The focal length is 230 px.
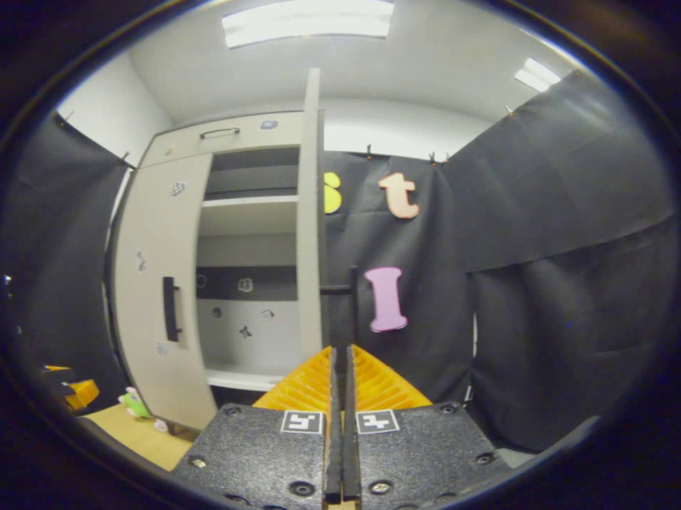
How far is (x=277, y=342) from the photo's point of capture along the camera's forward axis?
2.322ft

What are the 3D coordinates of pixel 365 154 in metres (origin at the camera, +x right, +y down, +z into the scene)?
(0.145, -0.652, 1.182)

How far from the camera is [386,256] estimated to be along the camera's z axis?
40.26 inches

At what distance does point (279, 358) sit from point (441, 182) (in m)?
1.292

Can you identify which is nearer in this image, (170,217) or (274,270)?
(170,217)

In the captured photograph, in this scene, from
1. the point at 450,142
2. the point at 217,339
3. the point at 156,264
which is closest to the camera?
the point at 156,264

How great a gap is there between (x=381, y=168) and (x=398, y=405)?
1.276 meters

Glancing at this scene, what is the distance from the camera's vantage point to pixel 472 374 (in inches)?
36.54

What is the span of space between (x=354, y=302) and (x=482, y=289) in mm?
1022

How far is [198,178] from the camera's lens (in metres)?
0.437

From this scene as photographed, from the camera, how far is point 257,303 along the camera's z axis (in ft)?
2.337

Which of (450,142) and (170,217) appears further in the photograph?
(450,142)

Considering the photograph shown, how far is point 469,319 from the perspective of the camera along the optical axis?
998mm

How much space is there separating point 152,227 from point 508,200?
48.44 inches

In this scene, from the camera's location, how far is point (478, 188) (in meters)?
0.931

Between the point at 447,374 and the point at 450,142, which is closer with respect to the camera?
the point at 447,374

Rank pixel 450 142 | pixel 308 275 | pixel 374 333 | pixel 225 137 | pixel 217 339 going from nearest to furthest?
pixel 308 275 → pixel 225 137 → pixel 217 339 → pixel 374 333 → pixel 450 142

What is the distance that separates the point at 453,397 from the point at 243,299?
1225 mm

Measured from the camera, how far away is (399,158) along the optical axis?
3.951ft

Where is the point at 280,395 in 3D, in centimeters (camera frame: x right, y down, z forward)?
(-2.5, 6.6, 7.5)

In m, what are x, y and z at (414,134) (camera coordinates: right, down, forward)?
(0.515, -0.949, 1.314)

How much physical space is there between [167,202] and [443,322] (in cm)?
120.3

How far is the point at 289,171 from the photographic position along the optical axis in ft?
2.010
